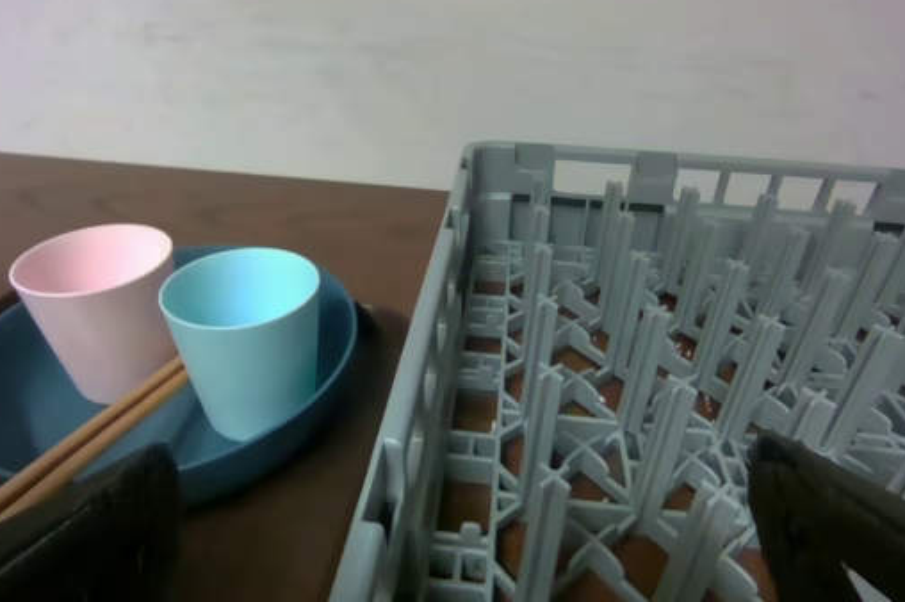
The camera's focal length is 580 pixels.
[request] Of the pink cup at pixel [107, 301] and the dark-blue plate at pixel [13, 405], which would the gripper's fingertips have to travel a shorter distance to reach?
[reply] The pink cup
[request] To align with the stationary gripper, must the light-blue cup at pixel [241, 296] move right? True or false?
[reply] True
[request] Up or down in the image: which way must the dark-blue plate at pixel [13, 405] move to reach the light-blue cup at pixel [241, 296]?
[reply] Up
